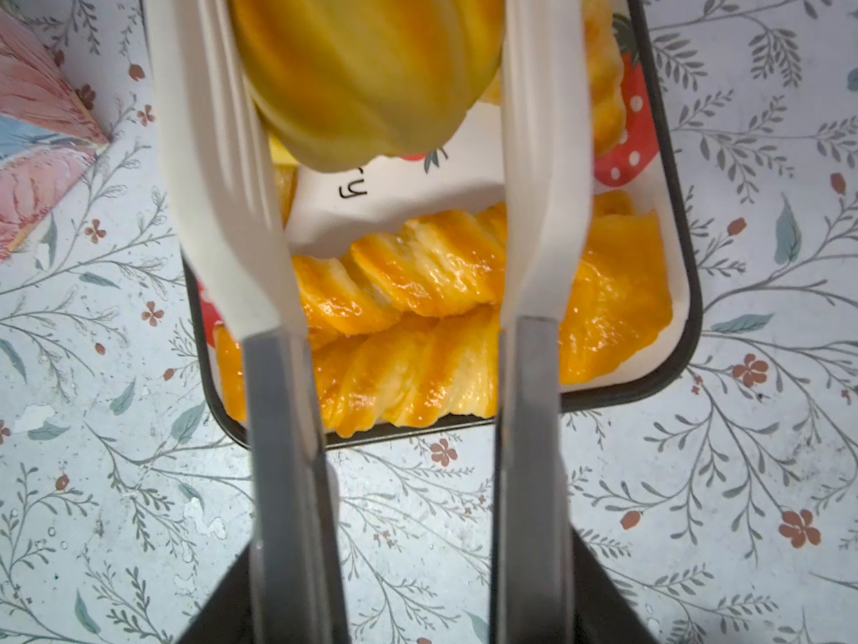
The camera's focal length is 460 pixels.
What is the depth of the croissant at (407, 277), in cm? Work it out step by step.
True size ≈ 3.9 cm
Edges: (398, 232), (416, 314)
Size in pixels = √((416 − 398)² + (314 − 232)²) = 84 px
Depth = focal length × true size / size in pixels = 460 × 3.9 / 84 = 21.4 cm
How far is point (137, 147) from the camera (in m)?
0.288
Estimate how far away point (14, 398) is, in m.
0.300
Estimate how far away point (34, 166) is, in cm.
26.3
